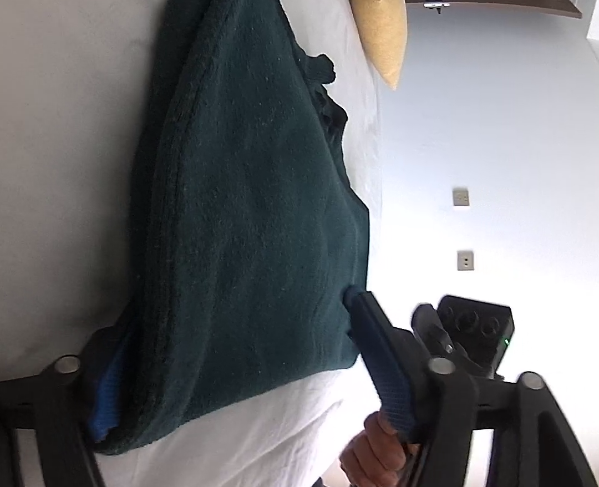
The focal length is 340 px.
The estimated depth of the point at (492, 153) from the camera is 1697 millimeters.
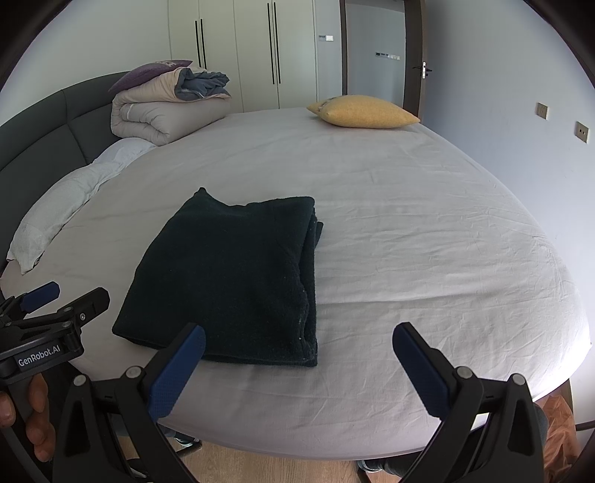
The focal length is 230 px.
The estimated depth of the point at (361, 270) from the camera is 270 millimeters.
